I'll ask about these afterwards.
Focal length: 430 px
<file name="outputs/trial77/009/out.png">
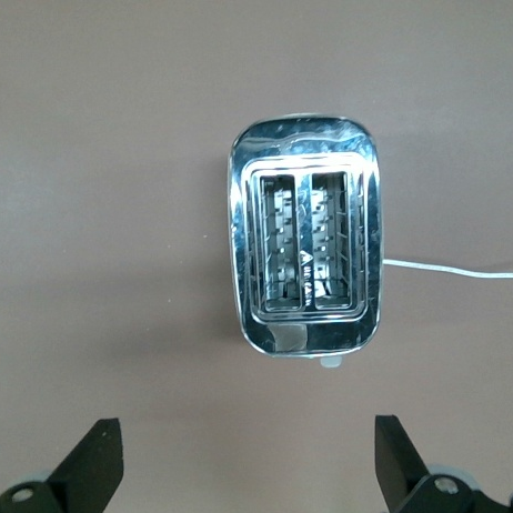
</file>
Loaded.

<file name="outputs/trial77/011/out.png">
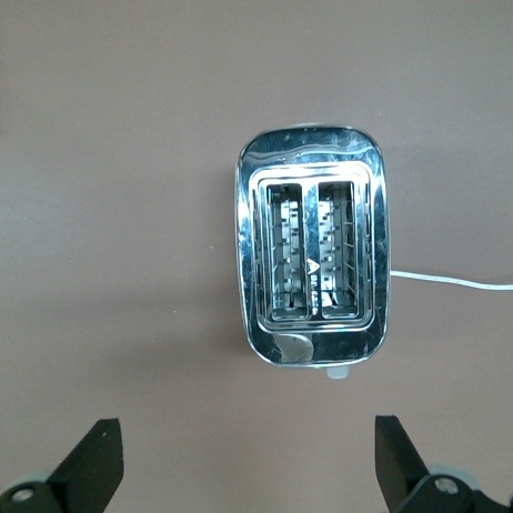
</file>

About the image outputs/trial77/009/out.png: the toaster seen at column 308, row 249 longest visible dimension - 9.7 inches
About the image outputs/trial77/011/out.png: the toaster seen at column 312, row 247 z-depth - 17.2 inches
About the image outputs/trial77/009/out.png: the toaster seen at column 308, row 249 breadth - 6.0 inches
